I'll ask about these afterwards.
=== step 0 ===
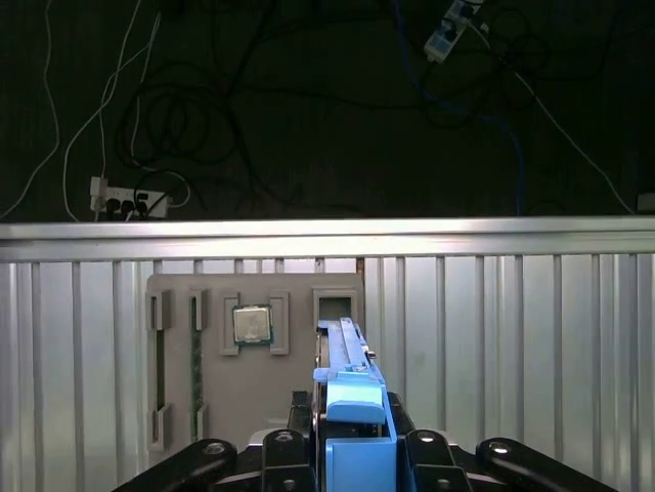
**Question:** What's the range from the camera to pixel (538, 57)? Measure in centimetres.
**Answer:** The camera is 123.5cm from pixel (538, 57).

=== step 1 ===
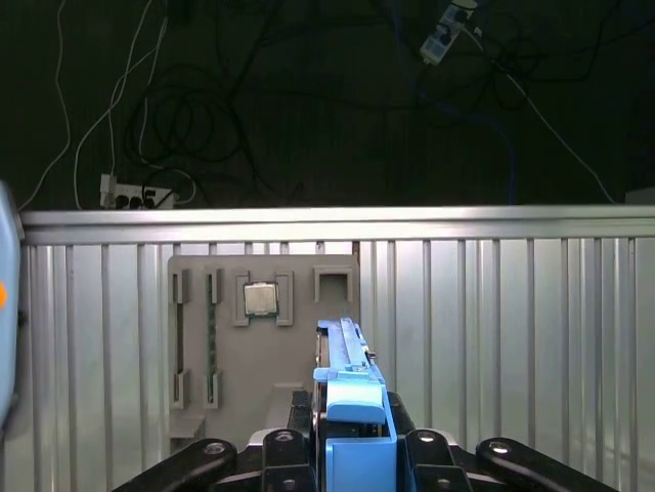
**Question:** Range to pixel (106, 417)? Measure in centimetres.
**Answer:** Depth: 44.4cm.

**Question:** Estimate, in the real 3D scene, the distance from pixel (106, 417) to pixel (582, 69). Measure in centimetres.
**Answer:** I get 156.9cm.

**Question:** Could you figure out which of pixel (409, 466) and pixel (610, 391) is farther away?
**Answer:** It would be pixel (610, 391).

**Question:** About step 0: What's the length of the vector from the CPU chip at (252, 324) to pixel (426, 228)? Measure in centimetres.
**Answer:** Just about 19.1cm.

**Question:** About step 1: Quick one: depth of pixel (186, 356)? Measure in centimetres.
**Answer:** That's 43.5cm.

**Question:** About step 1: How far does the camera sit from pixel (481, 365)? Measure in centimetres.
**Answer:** Maybe 45.3cm.

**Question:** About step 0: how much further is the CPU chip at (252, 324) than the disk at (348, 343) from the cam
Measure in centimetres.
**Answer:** 18.5cm farther.

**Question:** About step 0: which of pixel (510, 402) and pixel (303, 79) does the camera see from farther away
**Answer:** It's pixel (303, 79).

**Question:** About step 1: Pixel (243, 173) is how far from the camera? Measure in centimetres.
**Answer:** About 126.2cm from the camera.

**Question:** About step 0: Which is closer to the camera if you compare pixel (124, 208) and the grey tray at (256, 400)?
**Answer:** Looks like the grey tray at (256, 400).

